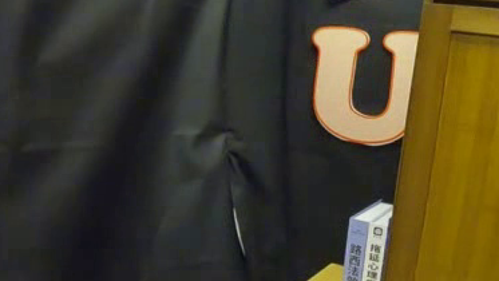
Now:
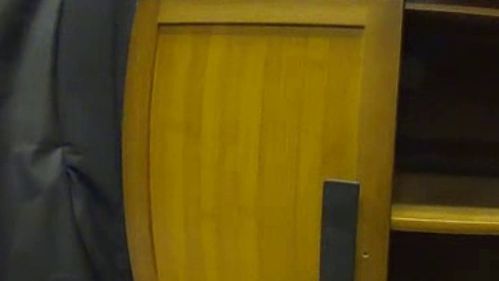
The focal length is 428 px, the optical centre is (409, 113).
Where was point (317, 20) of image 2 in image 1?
out of view
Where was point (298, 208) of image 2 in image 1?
out of view
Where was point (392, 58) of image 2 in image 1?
out of view
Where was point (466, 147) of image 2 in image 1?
out of view
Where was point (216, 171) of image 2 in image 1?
out of view
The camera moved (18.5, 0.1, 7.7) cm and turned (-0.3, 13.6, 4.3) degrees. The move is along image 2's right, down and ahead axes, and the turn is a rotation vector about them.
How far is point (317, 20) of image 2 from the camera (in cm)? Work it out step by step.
In image 1: out of view, so can't triangulate
Depth by eye ≈ 38.1 cm
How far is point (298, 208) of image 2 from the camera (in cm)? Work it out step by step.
In image 1: out of view, so can't triangulate
Depth by eye ≈ 38.1 cm
